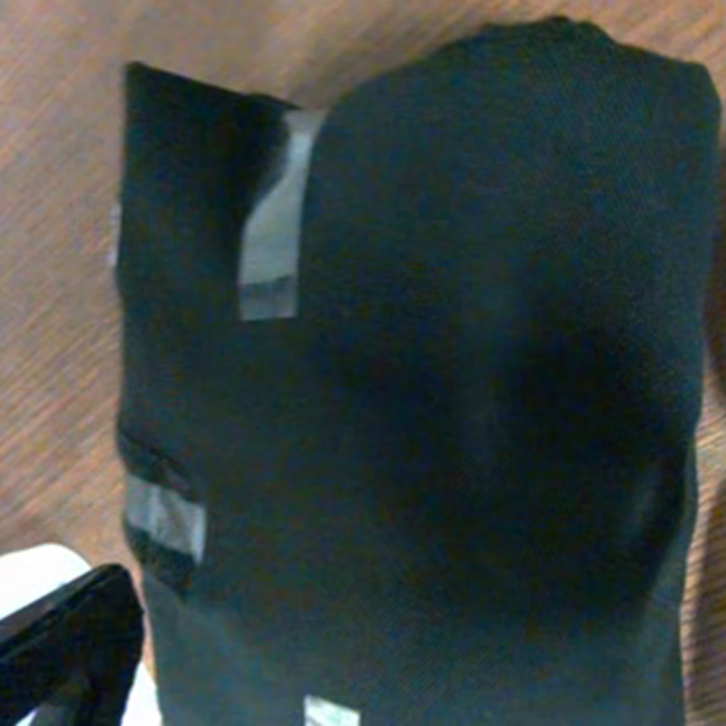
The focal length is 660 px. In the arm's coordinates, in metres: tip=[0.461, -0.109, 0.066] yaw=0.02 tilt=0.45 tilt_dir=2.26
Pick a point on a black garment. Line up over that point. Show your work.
Black garment: pixel (420, 440)
Where the gripper would land: (486, 537)
Offset right in the image ≈ -0.012 m
Offset up in the image ≈ 0.018 m
Image right, in the arm's axes = (cos(yaw), sin(yaw)) = (cos(0.02), sin(0.02)) = (1.000, 0.020)
Image up, in the arm's axes = (-sin(yaw), cos(yaw)) = (-0.020, 1.000)
Move = offset right * image right + offset up * image up = -0.012 * (1.000, 0.020) + 0.018 * (-0.020, 1.000) = (-0.012, 0.018) m
Target = tip + move = (0.461, -0.109) + (-0.012, 0.018) = (0.449, -0.091) m
Distance to move = sqrt((-0.012)^2 + 0.018^2) = 0.022 m
Lined up already (within 0.02 m)? 0.022 >= 0.02, so no
